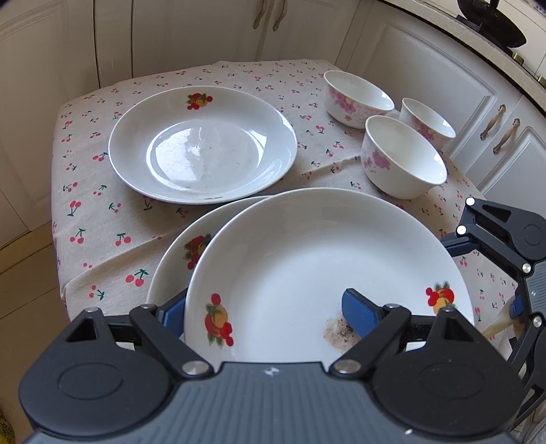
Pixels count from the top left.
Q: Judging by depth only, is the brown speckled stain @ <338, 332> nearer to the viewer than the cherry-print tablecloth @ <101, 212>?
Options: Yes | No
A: Yes
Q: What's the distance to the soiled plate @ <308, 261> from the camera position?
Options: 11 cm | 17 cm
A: 17 cm
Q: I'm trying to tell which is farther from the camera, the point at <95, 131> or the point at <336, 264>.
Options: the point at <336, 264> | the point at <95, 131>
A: the point at <95, 131>
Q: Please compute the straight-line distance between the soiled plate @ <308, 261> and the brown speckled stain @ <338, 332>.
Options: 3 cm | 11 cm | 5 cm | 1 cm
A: 5 cm
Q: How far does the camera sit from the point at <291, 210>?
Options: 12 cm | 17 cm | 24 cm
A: 17 cm
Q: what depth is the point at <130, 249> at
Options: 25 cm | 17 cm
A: 17 cm
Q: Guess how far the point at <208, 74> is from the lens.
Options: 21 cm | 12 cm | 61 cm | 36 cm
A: 36 cm
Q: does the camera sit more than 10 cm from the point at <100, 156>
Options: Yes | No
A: Yes
